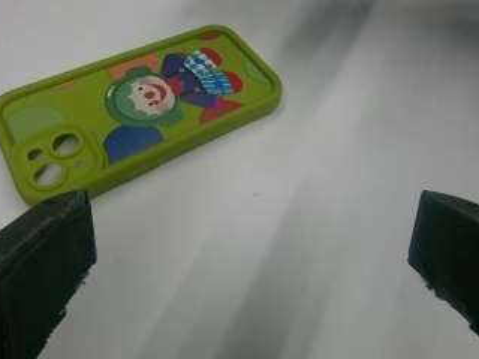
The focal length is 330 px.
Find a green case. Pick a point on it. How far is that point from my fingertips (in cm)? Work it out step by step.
Where the fingertips would meet: at (250, 201), depth ≈ 11.4 cm
Green case: at (92, 124), depth ≈ 16.7 cm
Forward = object depth − fingertip depth = 16.7 − 11.4 = 5.3 cm
Right of the fingertips ≈ -7.7 cm
Down from the fingertips ≈ -3.6 cm
Straight-line distance = √(forward² + right² + down²) = √(5.3² + (-7.7)² + (-3.6)²) = 10.0 cm
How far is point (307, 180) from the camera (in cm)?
17.4
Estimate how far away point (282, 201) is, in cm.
16.6
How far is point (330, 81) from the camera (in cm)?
21.3
